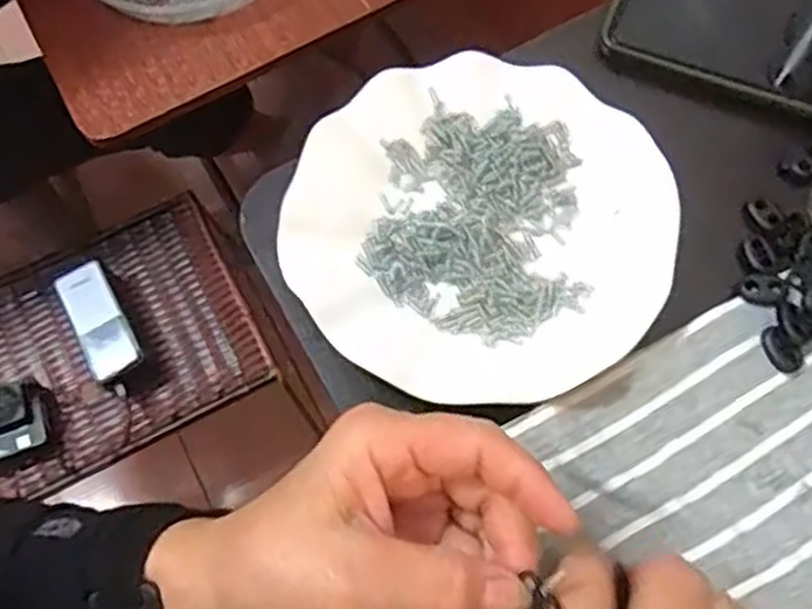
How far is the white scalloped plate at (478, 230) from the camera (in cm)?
39.1
